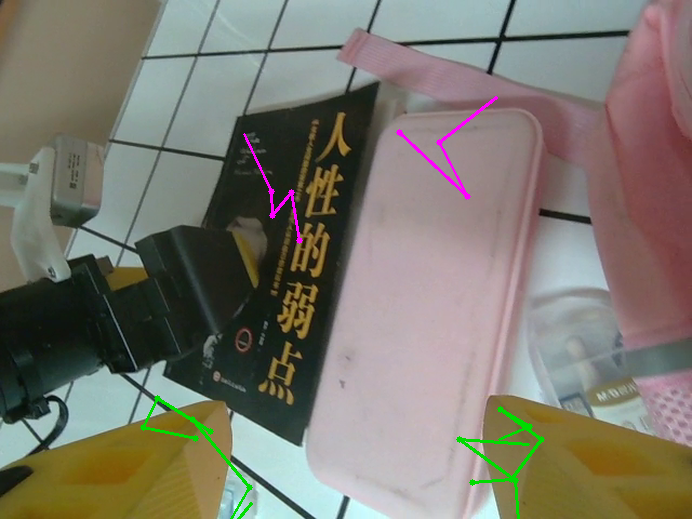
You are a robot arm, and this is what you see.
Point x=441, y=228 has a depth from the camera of eight inches.
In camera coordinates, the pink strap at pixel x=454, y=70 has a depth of ten inches.
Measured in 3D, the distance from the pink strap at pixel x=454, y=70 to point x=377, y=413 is eight inches.
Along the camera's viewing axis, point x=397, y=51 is eleven inches out.
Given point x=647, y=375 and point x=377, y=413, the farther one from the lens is point x=377, y=413.
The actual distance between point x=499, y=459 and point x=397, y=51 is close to eleven inches.
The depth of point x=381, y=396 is eight inches.
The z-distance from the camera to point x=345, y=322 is nine inches.
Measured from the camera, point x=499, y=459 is three inches away.
